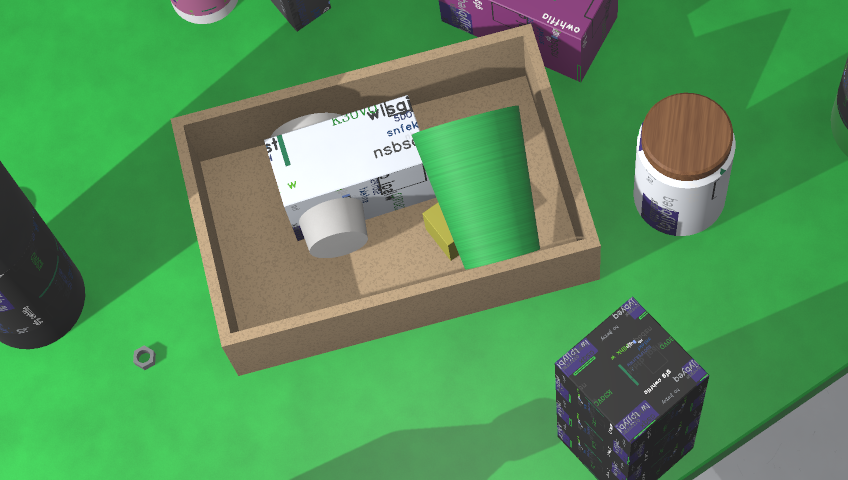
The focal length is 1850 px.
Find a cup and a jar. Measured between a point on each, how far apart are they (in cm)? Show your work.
Cup: at (482, 185), depth ≈ 139.0 cm
Jar: at (683, 164), depth ≈ 138.1 cm
Offset in the image plane ≈ 15.1 cm
Depth offset = 139.0 − 138.1 = 0.9 cm
Total distance = √(offset in the image plane² + depth offset²) = √(15.1² + 0.9²) = 15.1 cm
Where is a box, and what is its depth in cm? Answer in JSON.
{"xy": [629, 397], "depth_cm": 124.9}
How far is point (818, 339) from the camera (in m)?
1.452
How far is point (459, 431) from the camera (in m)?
1.448
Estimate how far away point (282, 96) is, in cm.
148.3
